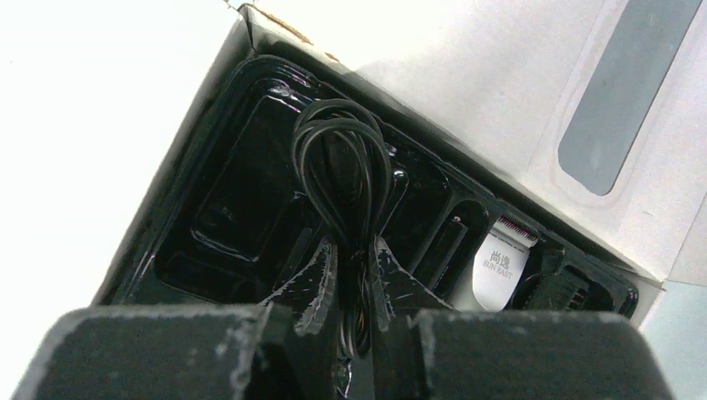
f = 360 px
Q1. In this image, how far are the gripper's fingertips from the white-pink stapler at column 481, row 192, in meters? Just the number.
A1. Not in view.

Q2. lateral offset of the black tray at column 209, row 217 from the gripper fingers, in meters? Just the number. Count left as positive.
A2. 0.070

